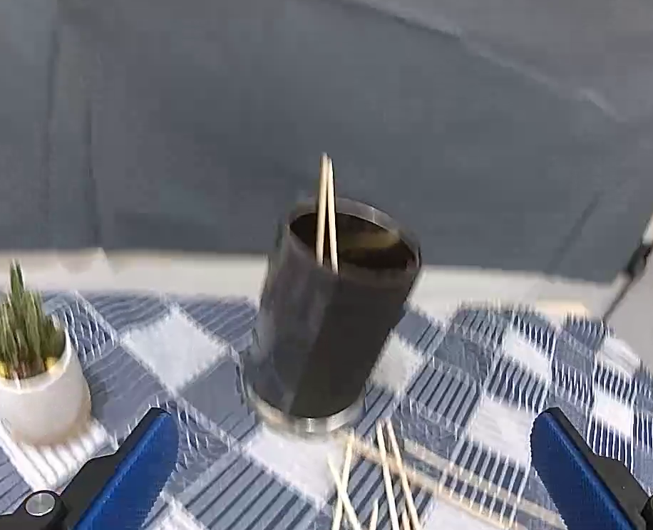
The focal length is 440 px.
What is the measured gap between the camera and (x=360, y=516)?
0.971ft

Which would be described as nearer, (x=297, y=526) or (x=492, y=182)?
(x=297, y=526)

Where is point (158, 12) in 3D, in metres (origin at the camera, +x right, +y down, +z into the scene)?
(-0.153, -0.228, 0.326)

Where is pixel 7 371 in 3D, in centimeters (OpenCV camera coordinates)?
(-21.4, 6.6, 22.9)

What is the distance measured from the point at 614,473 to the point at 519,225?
1.977ft

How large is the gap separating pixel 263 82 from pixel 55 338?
292 mm

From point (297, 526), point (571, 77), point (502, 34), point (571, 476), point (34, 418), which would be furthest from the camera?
point (571, 77)

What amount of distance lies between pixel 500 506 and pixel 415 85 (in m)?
0.43

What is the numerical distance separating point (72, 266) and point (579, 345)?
70.1 centimetres

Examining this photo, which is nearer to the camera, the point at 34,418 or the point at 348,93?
the point at 34,418

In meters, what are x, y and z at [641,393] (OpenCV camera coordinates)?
(0.472, 0.188, 0.513)

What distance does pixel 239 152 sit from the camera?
0.43m

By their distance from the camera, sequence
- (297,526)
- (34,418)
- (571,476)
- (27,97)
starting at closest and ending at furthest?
(571,476) < (34,418) < (297,526) < (27,97)

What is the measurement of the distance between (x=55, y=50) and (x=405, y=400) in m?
0.48

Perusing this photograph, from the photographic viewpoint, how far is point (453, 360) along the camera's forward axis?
0.48 m

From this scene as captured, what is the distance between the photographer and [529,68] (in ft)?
1.50

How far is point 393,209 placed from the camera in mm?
535

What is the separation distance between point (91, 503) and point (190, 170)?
40.5cm

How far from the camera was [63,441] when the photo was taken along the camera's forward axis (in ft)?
0.88

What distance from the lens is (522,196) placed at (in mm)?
582

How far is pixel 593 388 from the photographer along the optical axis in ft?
1.65

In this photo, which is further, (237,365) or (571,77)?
(571,77)

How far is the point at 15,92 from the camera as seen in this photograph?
321 mm
